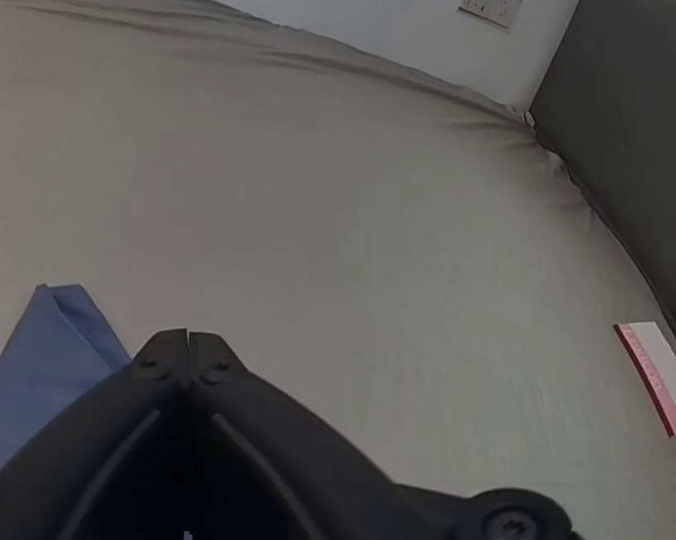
Estimate the distance from the camera to the surface at [51, 36]. Measure in m. Tell me briefly.
Looks like 0.617 metres.

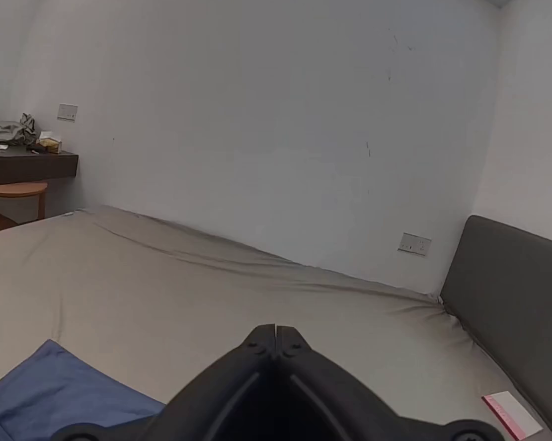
Estimate the distance from the camera to the surface at [250, 393]. Measure in m. Tell me briefly.
Looks like 0.076 metres.

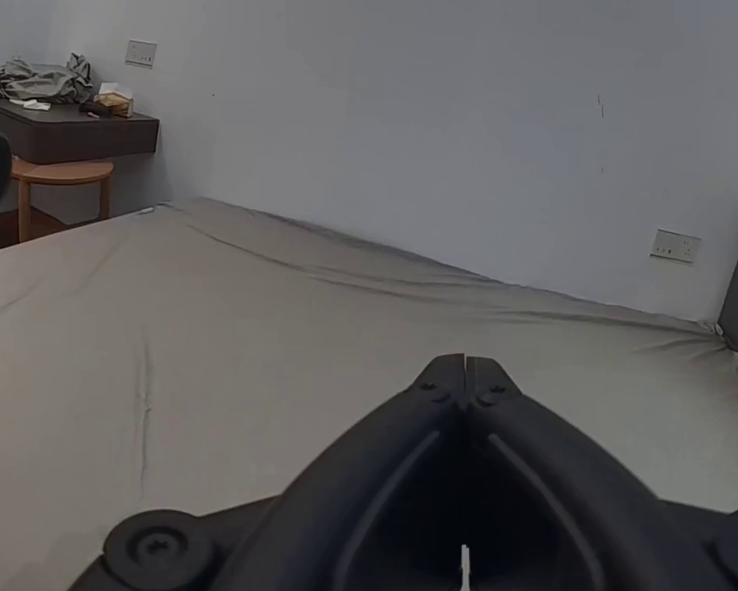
Estimate the distance from the camera to the surface at [208, 326]. Measure in m. Tell me briefly.
Looks like 0.897 metres.

